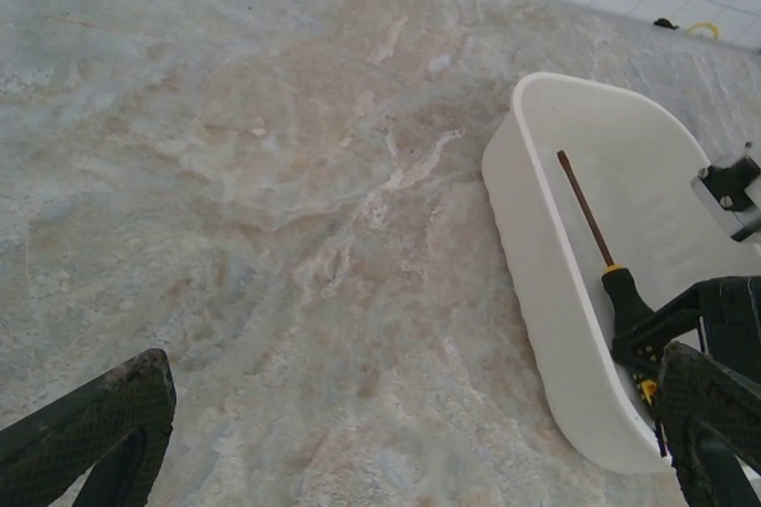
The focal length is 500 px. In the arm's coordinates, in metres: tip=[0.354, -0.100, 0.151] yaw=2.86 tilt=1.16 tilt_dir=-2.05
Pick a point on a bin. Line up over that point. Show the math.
Bin: at (544, 329)
Where the gripper would land: (271, 481)
Offset right in the image ≈ 0.127 m
Offset up in the image ≈ 0.073 m
Image right, in the arm's axes = (cos(yaw), sin(yaw)) = (cos(2.86), sin(2.86)) = (-0.961, 0.278)
Image up, in the arm's axes = (-sin(yaw), cos(yaw)) = (-0.278, -0.961)
Move = offset right × image right + offset up × image up = 0.127 × (-0.961, 0.278) + 0.073 × (-0.278, -0.961) = (-0.142, -0.035) m
Target = tip + move = (0.354, -0.100) + (-0.142, -0.035) = (0.212, -0.135) m
Distance to move = √((-0.142)² + (-0.035)²) = 0.146 m
Already lined up (within 0.02 m)? 0.146 ≥ 0.02, so no
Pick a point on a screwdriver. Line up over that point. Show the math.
Screwdriver: at (619, 289)
Where the gripper would land: (271, 481)
Offset right in the image ≈ 0.196 m
Offset up in the image ≈ 0.112 m
Image right, in the arm's axes = (cos(yaw), sin(yaw)) = (cos(2.86), sin(2.86)) = (-0.961, 0.278)
Image up, in the arm's axes = (-sin(yaw), cos(yaw)) = (-0.278, -0.961)
Move = offset right × image right + offset up × image up = 0.196 × (-0.961, 0.278) + 0.112 × (-0.278, -0.961) = (-0.219, -0.053) m
Target = tip + move = (0.354, -0.100) + (-0.219, -0.053) = (0.135, -0.153) m
Distance to move = √((-0.219)² + (-0.053)²) = 0.225 m
Already lined up (within 0.02 m)? 0.225 ≥ 0.02, so no
